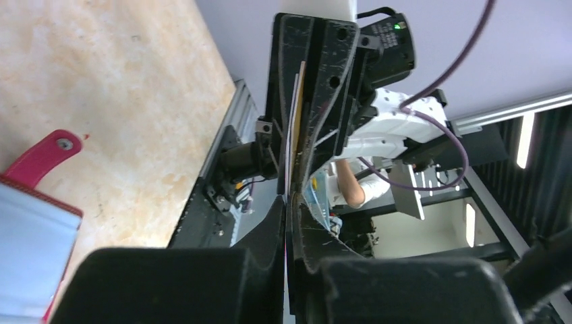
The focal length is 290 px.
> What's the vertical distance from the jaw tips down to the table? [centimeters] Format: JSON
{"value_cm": 20.0}
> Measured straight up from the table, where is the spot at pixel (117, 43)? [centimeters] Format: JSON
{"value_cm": 0.0}
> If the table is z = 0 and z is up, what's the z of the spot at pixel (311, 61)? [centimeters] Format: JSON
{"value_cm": 22.3}
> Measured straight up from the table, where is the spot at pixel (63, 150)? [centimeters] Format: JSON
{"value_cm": 3.3}
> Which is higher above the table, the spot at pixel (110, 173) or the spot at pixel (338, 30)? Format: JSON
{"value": "spot at pixel (338, 30)"}
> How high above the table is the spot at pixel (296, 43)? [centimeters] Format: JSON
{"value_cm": 21.6}
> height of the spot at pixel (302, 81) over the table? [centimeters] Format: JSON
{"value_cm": 21.4}
